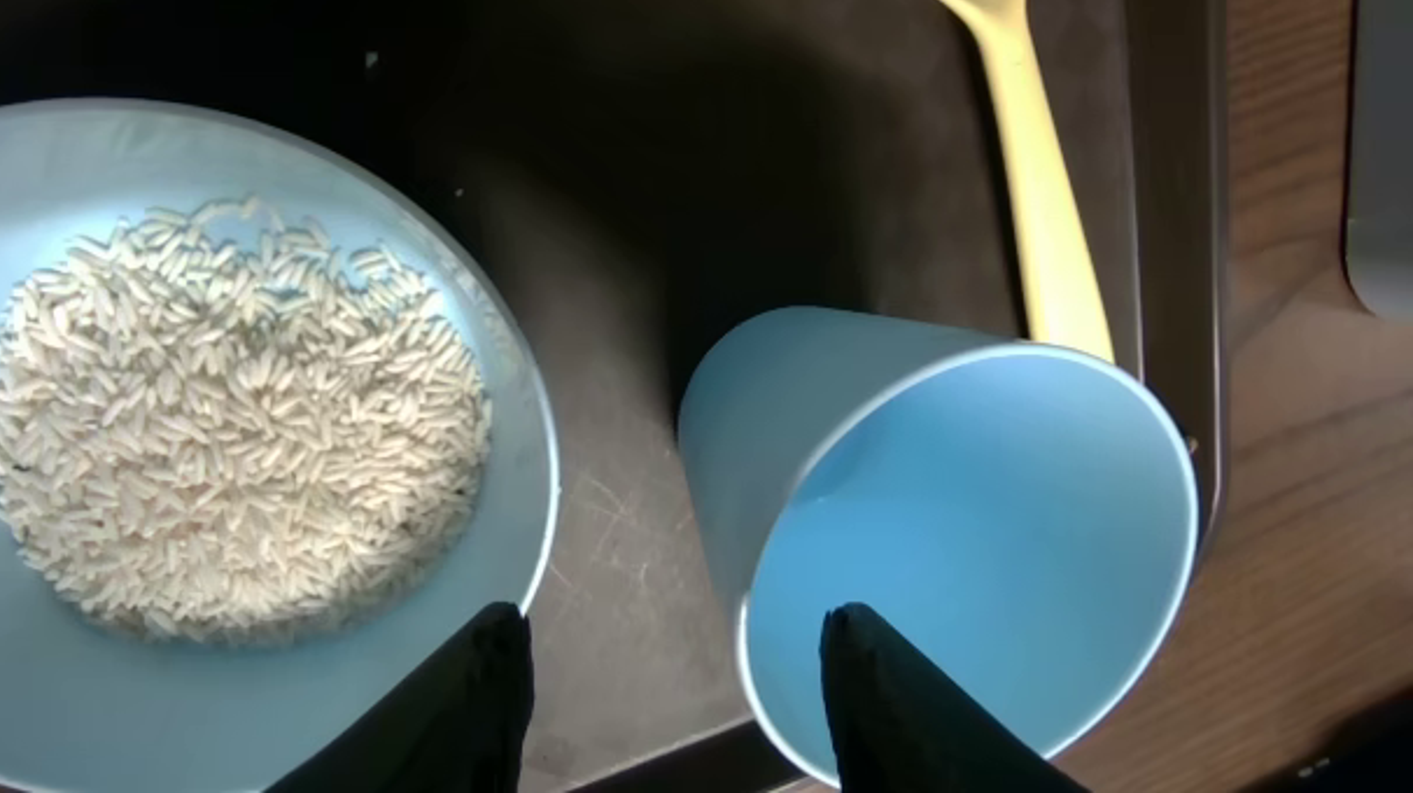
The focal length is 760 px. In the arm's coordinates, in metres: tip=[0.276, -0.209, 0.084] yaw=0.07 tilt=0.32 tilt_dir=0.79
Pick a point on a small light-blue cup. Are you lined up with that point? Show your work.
Small light-blue cup: pixel (971, 539)
Spot straight below the gripper: (576, 423)
Gap right in the picture ≈ 0.077 m
Gap up in the picture ≈ -0.016 m
Picture right, in the arm's axes = (cos(yaw), sin(yaw)) = (cos(0.07), sin(0.07)) = (0.998, 0.070)
Picture up, in the arm's axes = (-sin(yaw), cos(yaw)) = (-0.070, 0.998)
Move = gap right × picture right + gap up × picture up = 0.077 × (0.998, 0.070) + (-0.016) × (-0.070, 0.998) = (0.078, -0.011) m
New position = tip + move = (0.276, -0.209) + (0.078, -0.011) = (0.354, -0.220) m
Length of the move = √(0.078² + (-0.011)²) = 0.079 m
Lined up (within 0.02 m)? 0.079 ≥ 0.02, so no
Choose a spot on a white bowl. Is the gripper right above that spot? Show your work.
White bowl: pixel (521, 502)
Spot straight below the gripper: (576, 423)
Gap right in the picture ≈ -0.015 m
Gap up in the picture ≈ -0.005 m
Picture right, in the arm's axes = (cos(yaw), sin(yaw)) = (cos(0.07), sin(0.07)) = (0.998, 0.070)
Picture up, in the arm's axes = (-sin(yaw), cos(yaw)) = (-0.070, 0.998)
Move = gap right × picture right + gap up × picture up = -0.015 × (0.998, 0.070) + (-0.005) × (-0.070, 0.998) = (-0.015, -0.006) m
New position = tip + move = (0.276, -0.209) + (-0.015, -0.006) = (0.261, -0.215) m
Length of the move = √((-0.015)² + (-0.006)²) = 0.016 m
Lined up (within 0.02 m)? 0.016 < 0.02, so yes
